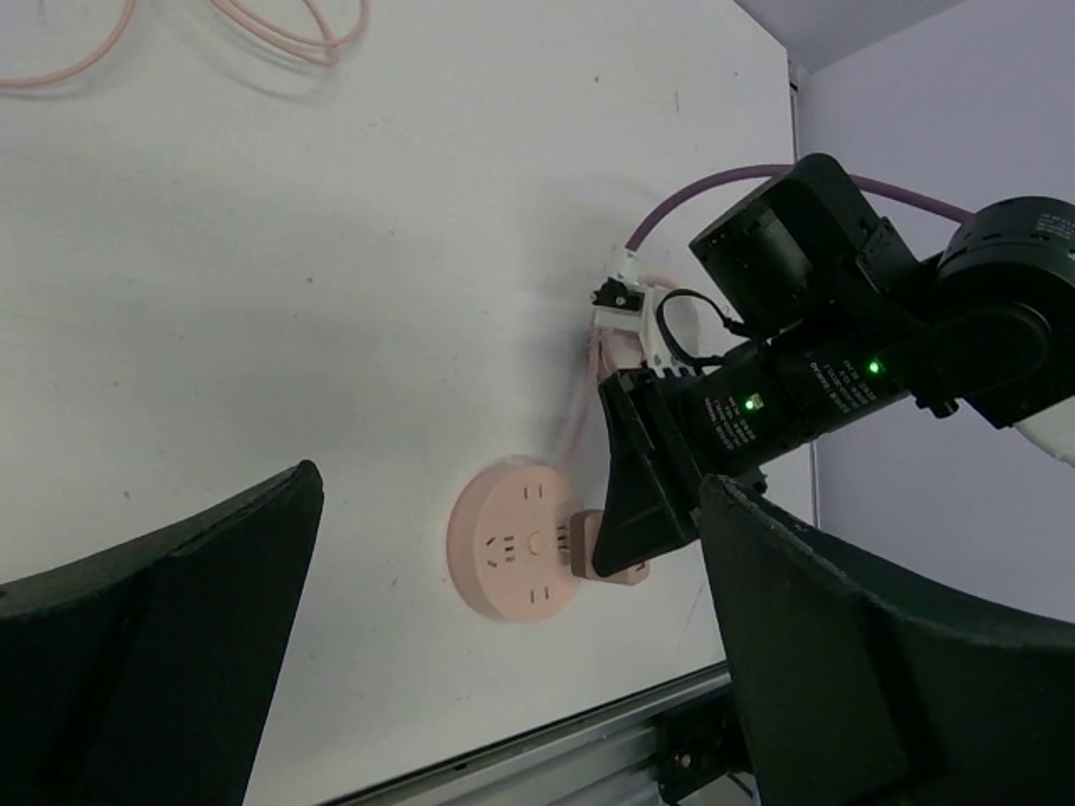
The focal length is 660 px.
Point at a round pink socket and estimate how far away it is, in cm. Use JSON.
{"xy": [509, 553], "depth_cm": 40.9}
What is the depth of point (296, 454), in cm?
35.1
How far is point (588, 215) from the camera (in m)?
0.525
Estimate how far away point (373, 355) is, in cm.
38.7
